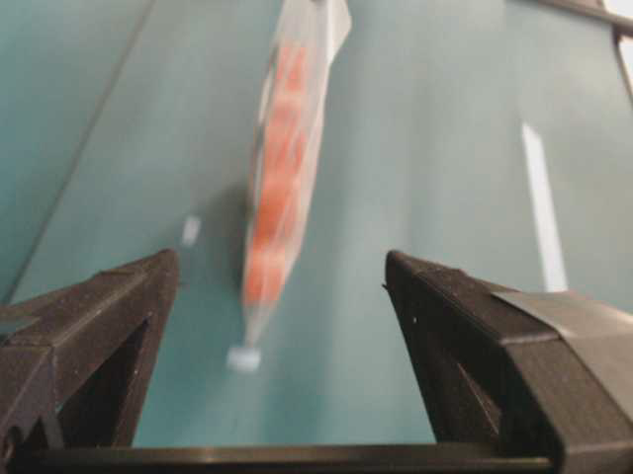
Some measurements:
Q1. Estimate the distance between the camera and point (316, 362). Use centimetres.
A1. about 35.8 centimetres

Q2. camera-to-point (45, 48) minus camera-to-point (225, 293)? Use centimetres.
A2. about 9.2 centimetres

Q3. Point (526, 57): less than 40 centimetres from camera?
A3. no

Q4. I'd like to know which is nearer the camera: point (256, 439) or point (190, 150).
A4. point (256, 439)

